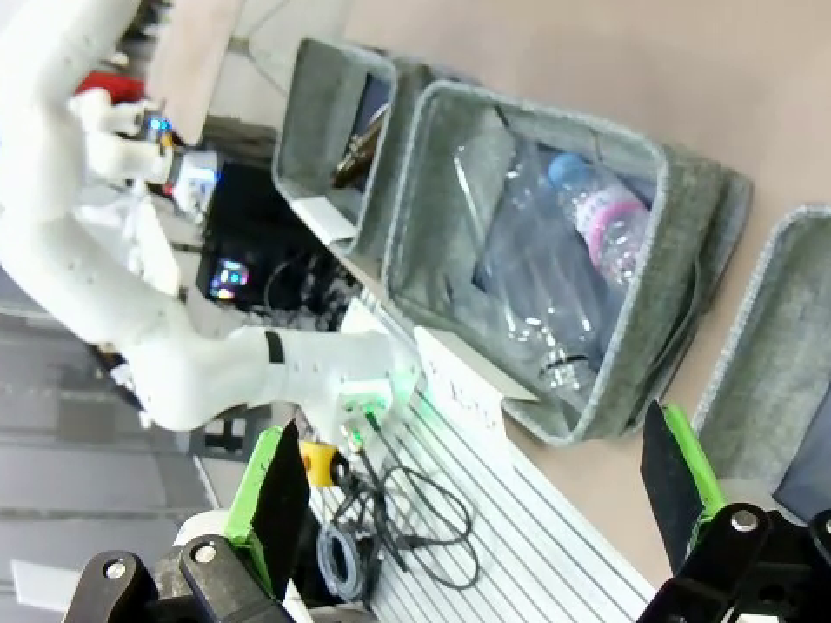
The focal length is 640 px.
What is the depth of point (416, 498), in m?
0.880
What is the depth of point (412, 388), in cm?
91.5
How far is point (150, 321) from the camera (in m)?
0.758
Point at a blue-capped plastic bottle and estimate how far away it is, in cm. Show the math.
Position in the image: (611, 218)
Edge pixels: (578, 231), (636, 196)
Apparent span = sqrt((636 - 578)^2 + (231 - 196)^2) = 68 px
Actual span: about 5.1 cm
Depth = focal length * actual span / apparent span = 640 * 5.1 / 68 = 48.0 cm
